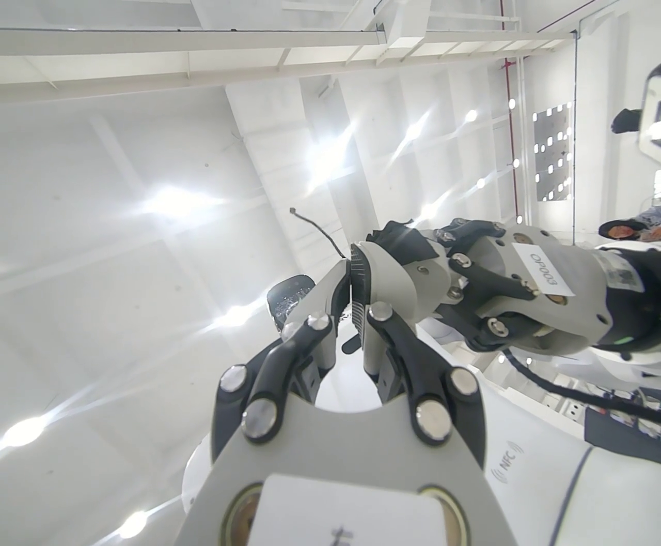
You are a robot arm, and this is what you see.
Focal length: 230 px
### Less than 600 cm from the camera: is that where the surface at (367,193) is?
Yes

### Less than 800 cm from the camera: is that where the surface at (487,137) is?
Yes

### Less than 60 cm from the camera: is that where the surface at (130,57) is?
No

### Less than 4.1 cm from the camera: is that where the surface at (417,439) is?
No

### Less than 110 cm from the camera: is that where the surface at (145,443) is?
No

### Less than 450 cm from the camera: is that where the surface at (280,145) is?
Yes

